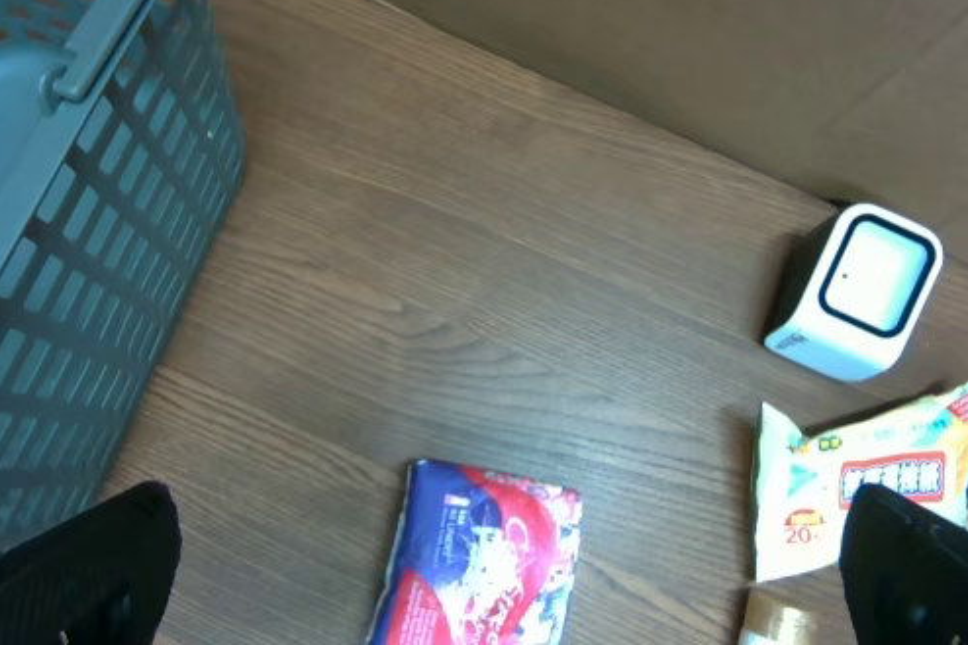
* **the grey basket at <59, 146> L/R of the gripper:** Left
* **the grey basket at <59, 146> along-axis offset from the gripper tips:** 18 centimetres
